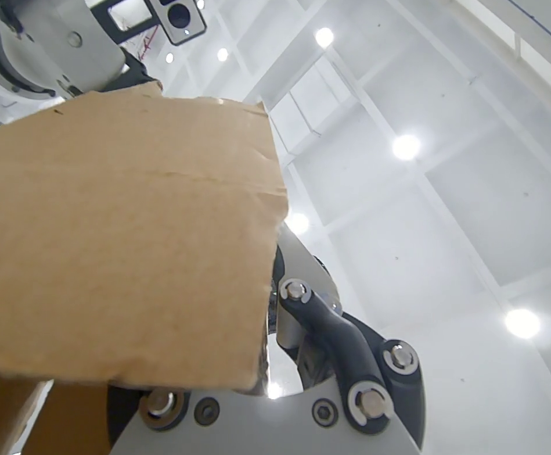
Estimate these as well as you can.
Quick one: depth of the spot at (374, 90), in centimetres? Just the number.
461.8
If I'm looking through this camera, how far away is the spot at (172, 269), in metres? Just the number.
0.066
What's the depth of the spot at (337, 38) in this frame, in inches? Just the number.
194.2
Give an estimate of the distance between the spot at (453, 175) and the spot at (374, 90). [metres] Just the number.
1.883
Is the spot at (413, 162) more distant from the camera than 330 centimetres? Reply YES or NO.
YES.
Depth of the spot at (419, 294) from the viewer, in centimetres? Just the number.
431.0
